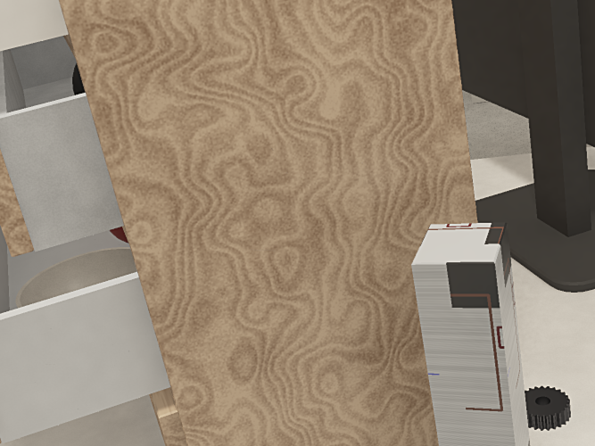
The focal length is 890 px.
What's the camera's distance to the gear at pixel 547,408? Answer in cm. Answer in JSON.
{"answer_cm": 60.6}
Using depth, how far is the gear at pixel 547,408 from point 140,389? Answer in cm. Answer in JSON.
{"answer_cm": 27.9}
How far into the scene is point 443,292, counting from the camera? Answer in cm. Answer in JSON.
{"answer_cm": 44.3}
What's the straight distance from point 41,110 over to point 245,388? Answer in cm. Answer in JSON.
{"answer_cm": 19.2}
